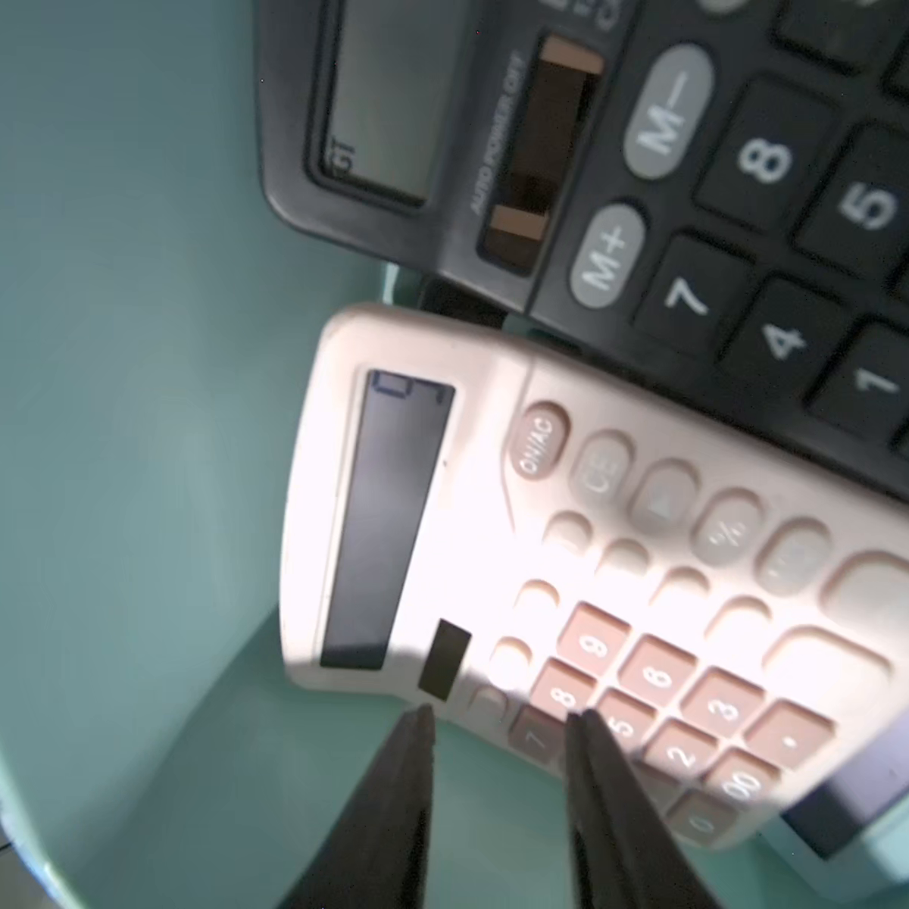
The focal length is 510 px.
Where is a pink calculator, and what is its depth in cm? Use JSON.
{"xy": [663, 591], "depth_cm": 11.4}
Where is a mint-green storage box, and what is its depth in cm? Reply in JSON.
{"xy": [35, 394], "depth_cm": 7.7}
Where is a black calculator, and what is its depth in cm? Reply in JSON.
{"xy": [901, 235], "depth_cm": 7.6}
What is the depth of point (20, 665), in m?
0.09
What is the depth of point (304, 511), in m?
0.12
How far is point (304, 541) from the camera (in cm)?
12.6
